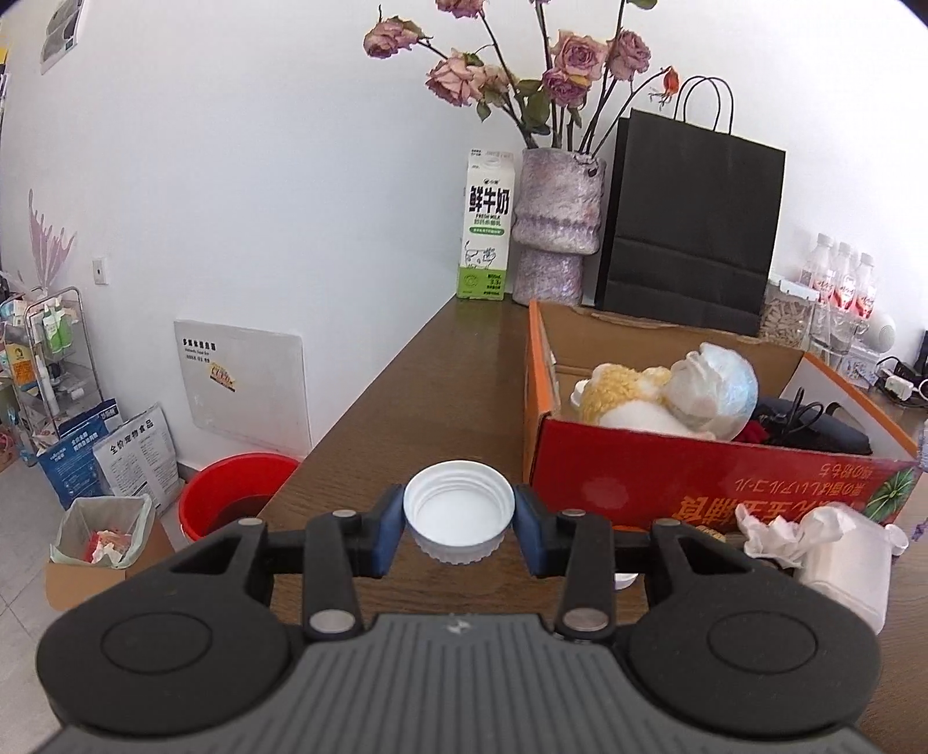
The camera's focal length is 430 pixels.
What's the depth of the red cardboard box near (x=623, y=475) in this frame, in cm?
20.7
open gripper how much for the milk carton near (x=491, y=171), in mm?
68
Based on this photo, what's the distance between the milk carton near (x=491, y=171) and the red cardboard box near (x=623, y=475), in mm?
518
